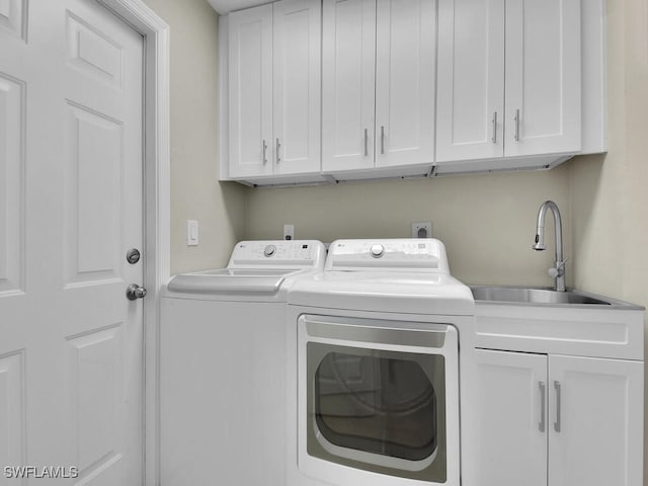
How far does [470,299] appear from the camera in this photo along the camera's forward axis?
1087mm

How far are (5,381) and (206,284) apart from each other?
654 millimetres

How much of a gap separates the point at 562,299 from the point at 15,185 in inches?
90.4

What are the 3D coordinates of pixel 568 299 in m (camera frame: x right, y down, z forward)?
(1.22, 0.28, 1.65)

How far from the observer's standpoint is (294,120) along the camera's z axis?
1875mm

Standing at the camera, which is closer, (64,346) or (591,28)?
(64,346)

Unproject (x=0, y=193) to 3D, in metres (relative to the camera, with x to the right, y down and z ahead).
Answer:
(-0.96, -0.15, 0.98)

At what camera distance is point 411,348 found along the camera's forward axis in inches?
43.8

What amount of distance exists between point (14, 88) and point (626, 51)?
85.8 inches

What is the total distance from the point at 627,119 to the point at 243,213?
6.66 feet

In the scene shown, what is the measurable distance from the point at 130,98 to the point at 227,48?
2.62 ft

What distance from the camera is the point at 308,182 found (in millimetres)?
2154

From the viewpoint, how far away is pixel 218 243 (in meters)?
1.98

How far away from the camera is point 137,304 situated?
1.47 metres

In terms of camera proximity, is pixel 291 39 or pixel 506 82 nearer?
pixel 506 82

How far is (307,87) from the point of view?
72.6 inches

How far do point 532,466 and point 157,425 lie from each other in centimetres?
155

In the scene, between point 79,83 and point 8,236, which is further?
point 79,83

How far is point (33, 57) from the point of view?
3.50ft

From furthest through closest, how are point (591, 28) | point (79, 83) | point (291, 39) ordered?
1. point (291, 39)
2. point (591, 28)
3. point (79, 83)

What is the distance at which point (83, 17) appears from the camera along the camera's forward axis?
1.23 m

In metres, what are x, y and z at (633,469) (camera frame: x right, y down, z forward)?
(1.12, 0.82, 1.20)

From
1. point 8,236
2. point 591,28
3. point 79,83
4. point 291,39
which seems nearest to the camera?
point 8,236
